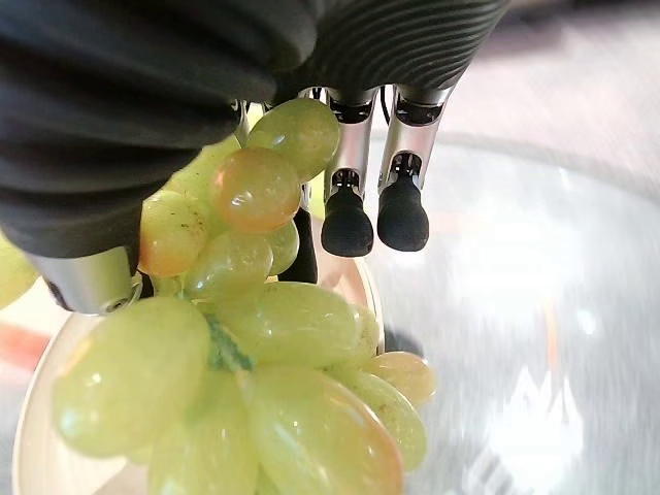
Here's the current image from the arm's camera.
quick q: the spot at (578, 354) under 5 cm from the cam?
Nope.
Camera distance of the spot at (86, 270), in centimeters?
Roughly 6.2 cm.
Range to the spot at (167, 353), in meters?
Roughly 0.064 m.
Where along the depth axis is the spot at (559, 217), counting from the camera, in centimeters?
Roughly 16.5 cm.
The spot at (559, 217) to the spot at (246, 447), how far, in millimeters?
Roughly 182 mm.
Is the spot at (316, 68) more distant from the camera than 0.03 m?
Yep.
